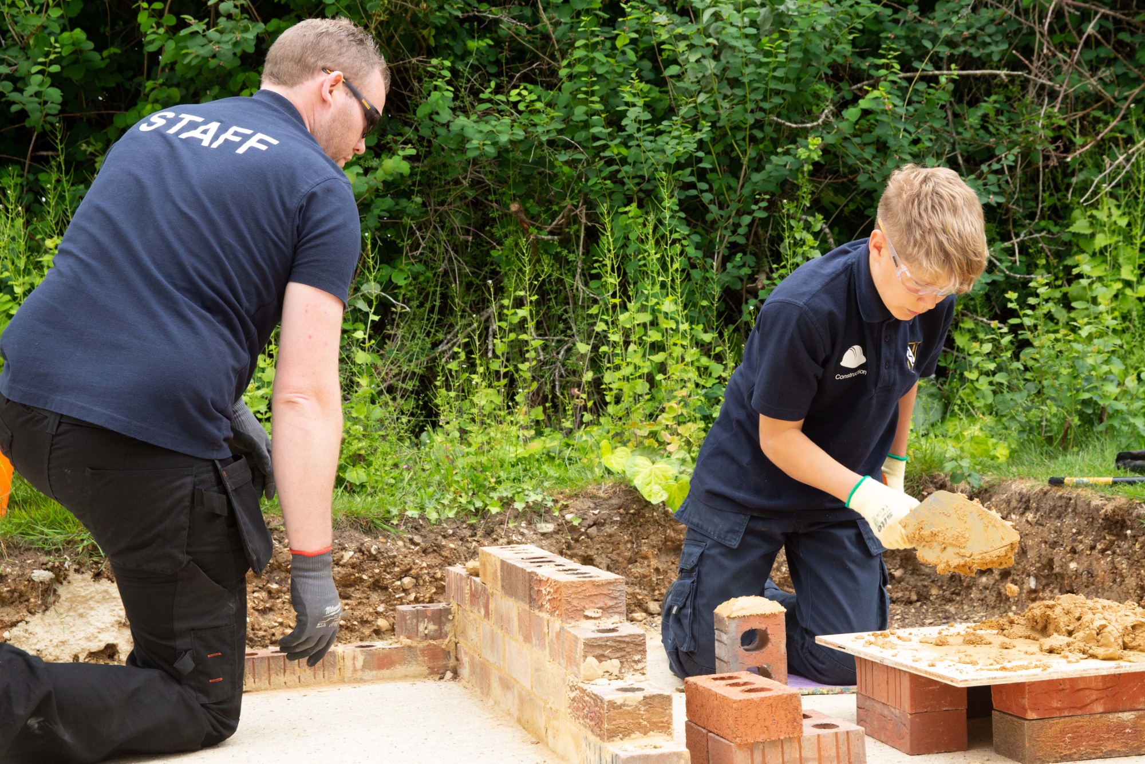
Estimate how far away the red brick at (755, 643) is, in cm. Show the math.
Endpoints: (714, 647), (786, 647)
True size ≈ 19.0 cm
Apparent size = 786 - 714 = 72 px
Focal length ≈ 950 px
Distance from the camera = focal length · true size / apparent size = 950 · 19.0 / 72 = 250.7 cm
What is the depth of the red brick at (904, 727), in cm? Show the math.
Endpoints: (855, 720), (966, 736)
True size ≈ 27.8 cm
Apparent size = √((966 - 855)² + (736 - 720)²) = 112 px
Distance from the camera = focal length · true size / apparent size = 950 · 27.8 / 112 = 235.8 cm
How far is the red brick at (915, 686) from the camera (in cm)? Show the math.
Endpoints: (856, 674), (966, 706)
True size ≈ 28.3 cm
Apparent size = √((966 - 856)² + (706 - 674)²) = 115 px
Distance from the camera = focal length · true size / apparent size = 950 · 28.3 / 115 = 233.8 cm
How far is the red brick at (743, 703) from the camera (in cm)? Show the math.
Endpoints: (686, 713), (800, 701)
True size ≈ 23.6 cm
Apparent size = √((800 - 686)² + (713 - 701)²) = 115 px
Distance from the camera = focal length · true size / apparent size = 950 · 23.6 / 115 = 195.0 cm
